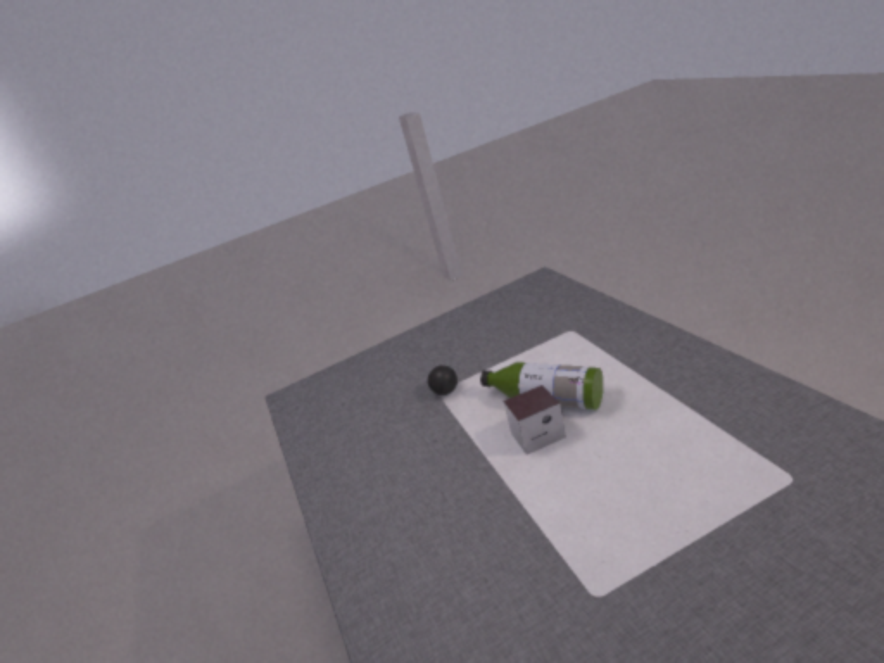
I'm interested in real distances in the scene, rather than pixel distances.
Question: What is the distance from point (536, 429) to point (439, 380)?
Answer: approximately 230 mm

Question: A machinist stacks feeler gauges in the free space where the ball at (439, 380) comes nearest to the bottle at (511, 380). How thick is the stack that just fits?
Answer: approximately 54 mm

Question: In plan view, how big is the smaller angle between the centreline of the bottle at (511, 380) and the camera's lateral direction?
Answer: approximately 27 degrees

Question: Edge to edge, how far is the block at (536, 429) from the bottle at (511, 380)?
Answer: approximately 10 mm

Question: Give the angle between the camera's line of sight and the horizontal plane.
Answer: approximately 29 degrees

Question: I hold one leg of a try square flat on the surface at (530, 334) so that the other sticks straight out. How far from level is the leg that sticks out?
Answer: approximately 90 degrees

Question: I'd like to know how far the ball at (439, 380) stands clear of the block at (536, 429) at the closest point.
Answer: approximately 156 mm

